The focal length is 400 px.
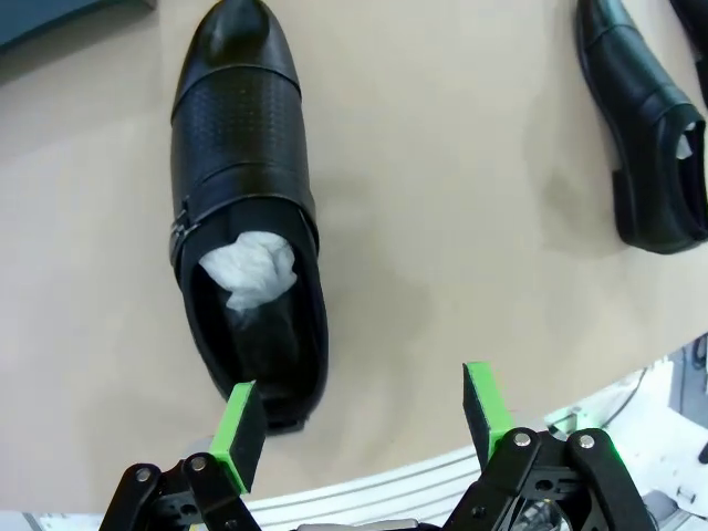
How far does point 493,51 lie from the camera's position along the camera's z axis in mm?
285

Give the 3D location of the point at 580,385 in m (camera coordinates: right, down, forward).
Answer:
(0.224, 0.114, 0.346)

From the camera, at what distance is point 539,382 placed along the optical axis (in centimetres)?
33.4

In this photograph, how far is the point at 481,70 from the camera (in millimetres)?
285

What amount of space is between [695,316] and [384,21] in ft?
1.616

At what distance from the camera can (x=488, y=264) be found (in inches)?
12.11

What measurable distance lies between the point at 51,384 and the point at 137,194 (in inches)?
6.89

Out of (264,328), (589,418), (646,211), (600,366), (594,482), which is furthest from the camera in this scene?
(589,418)

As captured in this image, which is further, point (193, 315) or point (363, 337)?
point (363, 337)

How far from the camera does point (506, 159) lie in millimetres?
299

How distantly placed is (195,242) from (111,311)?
12.9 cm

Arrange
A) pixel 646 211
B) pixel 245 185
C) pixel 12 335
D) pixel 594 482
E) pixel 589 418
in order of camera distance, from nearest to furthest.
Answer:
1. pixel 594 482
2. pixel 245 185
3. pixel 12 335
4. pixel 646 211
5. pixel 589 418

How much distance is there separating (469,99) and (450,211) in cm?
9.2

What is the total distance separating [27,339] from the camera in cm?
24.4

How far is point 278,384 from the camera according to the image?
215 mm

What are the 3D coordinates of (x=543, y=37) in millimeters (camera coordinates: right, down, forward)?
(170, -212, 291)

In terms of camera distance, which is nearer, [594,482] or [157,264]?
[594,482]

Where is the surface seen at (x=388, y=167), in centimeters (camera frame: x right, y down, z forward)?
(2.4, -7.5, 28.2)

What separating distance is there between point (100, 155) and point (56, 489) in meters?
0.306

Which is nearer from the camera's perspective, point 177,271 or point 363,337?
point 177,271

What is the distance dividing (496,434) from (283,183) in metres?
0.150

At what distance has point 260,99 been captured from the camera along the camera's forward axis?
21.0cm

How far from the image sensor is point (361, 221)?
0.284m
